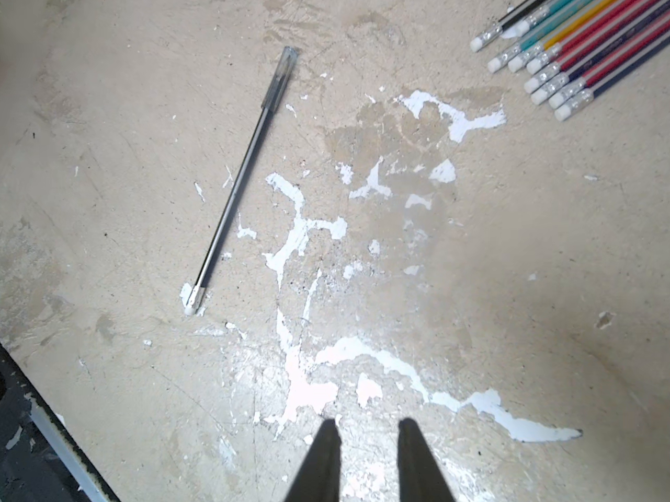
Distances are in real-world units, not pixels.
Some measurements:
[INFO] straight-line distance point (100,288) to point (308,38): 23.9 cm.
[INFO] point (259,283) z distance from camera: 24.1 cm.
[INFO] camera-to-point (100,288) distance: 29.1 cm.
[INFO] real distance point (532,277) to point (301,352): 14.1 cm.
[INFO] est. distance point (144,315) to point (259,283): 9.6 cm.
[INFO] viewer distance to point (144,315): 27.1 cm.
